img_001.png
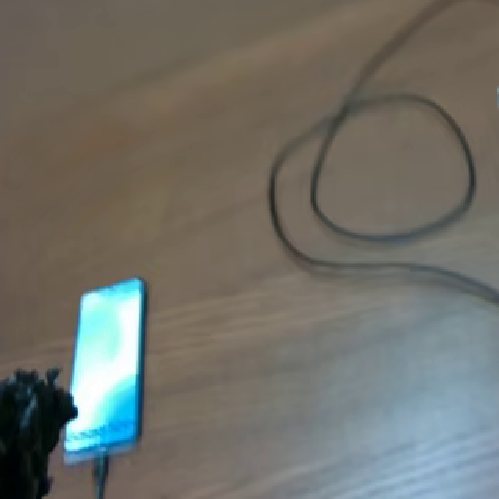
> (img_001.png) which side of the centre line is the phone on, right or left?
Left
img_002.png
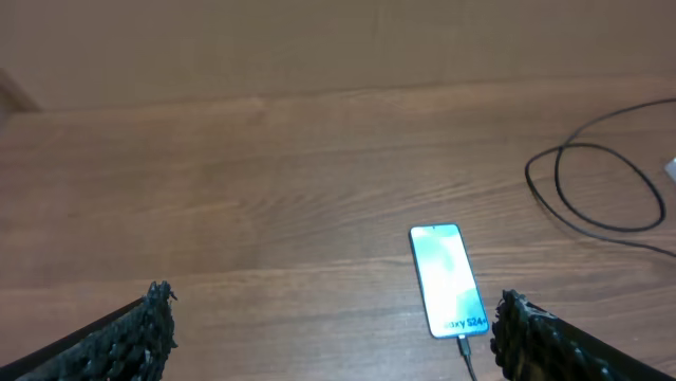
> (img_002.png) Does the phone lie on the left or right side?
Right
